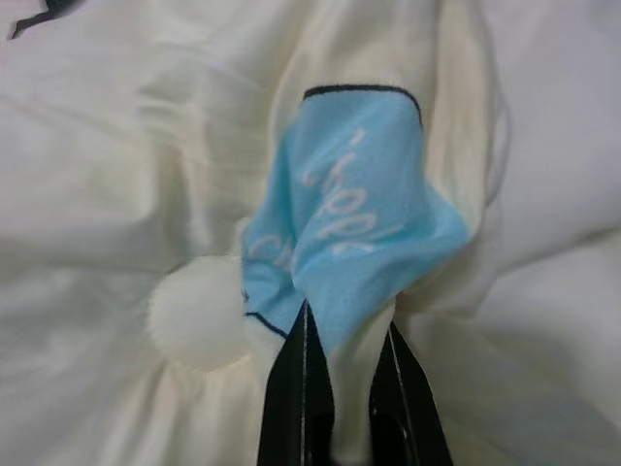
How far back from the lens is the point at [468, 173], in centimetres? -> 9.2 centimetres
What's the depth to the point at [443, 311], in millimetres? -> 101 millimetres
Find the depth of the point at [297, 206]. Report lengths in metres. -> 0.090 metres
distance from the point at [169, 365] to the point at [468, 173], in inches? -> 3.7 inches
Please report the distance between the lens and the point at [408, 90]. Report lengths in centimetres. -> 8.8 centimetres
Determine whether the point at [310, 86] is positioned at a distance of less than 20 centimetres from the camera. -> yes
